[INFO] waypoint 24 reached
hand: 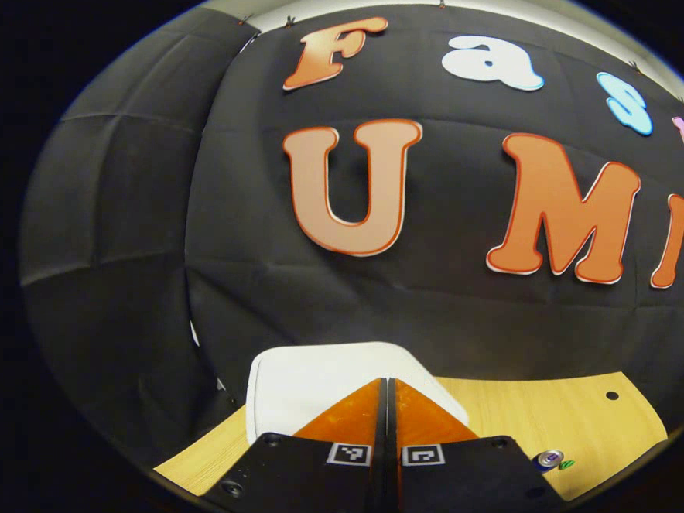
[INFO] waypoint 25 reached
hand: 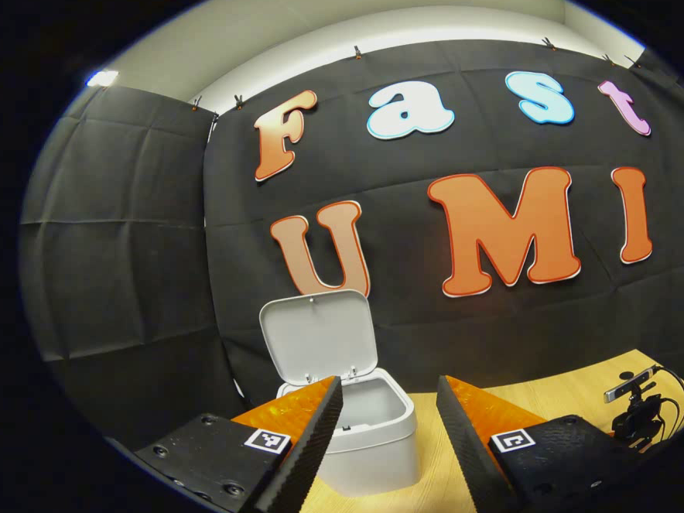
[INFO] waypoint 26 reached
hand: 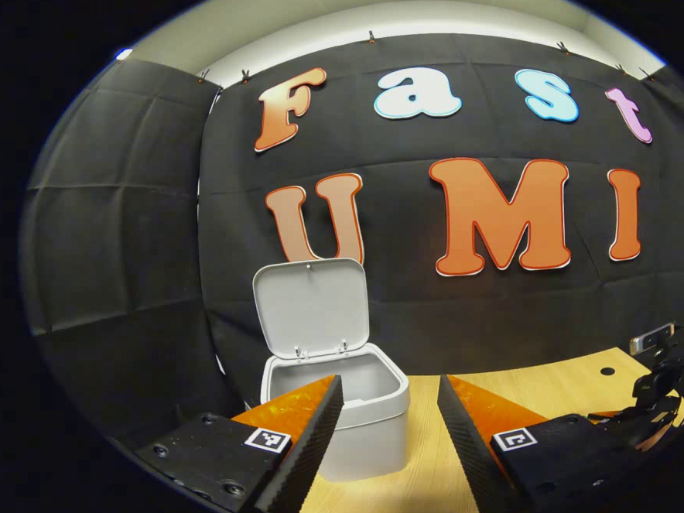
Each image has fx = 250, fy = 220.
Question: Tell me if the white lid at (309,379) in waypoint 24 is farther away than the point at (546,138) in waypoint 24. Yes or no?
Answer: No

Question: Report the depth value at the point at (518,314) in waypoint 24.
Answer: 17 inches

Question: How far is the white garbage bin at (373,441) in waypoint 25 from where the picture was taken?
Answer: 11 inches

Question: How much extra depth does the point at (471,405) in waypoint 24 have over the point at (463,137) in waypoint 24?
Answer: 3 inches

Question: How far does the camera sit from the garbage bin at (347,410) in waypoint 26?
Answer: 11 inches

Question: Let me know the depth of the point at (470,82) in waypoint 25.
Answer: 19 inches

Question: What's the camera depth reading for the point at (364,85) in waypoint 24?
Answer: 19 inches

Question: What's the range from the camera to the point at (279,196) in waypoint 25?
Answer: 32 inches

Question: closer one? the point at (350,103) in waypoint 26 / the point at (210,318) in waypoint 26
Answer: The point at (350,103) in waypoint 26

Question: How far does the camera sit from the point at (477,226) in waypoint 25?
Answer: 21 inches

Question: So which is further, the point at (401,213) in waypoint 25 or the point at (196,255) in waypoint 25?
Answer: The point at (196,255) in waypoint 25

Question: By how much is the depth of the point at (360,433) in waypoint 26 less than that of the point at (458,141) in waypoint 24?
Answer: 5 inches

